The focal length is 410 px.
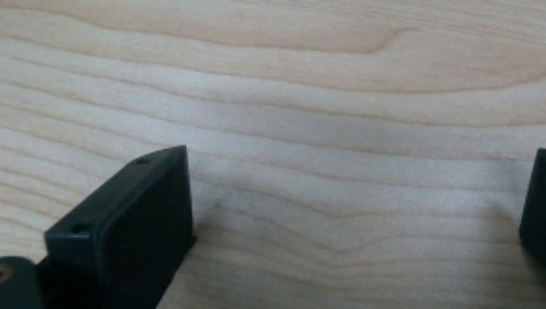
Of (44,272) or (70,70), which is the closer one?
(44,272)

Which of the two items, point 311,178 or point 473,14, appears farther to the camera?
point 473,14

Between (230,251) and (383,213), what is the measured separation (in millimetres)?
39

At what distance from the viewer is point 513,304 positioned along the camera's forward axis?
8.8cm

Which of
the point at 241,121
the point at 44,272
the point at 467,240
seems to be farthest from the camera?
the point at 241,121

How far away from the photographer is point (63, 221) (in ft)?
0.213

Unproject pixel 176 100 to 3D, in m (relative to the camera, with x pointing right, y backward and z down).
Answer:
(-0.028, -0.123, -0.016)

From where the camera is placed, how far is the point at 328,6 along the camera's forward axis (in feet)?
0.443

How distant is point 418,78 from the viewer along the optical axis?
0.119 m

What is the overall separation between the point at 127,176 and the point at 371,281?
0.058 meters

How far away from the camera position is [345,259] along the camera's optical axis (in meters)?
0.097

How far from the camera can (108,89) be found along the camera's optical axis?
12.7 centimetres

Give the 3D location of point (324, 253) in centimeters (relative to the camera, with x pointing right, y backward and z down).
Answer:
(1.3, -9.8, 2.4)

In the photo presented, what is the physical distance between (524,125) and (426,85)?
2.9 cm

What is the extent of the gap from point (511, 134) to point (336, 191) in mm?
52

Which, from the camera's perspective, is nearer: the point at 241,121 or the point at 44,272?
the point at 44,272

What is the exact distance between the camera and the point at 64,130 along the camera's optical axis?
0.400ft

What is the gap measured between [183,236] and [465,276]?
65 millimetres

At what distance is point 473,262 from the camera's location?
0.306 feet

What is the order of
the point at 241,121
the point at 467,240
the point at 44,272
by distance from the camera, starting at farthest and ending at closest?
the point at 241,121 → the point at 467,240 → the point at 44,272

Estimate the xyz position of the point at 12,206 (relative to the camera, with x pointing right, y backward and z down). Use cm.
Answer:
(-6.7, -11.2, 1.3)

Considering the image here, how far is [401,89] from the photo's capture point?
0.117 m
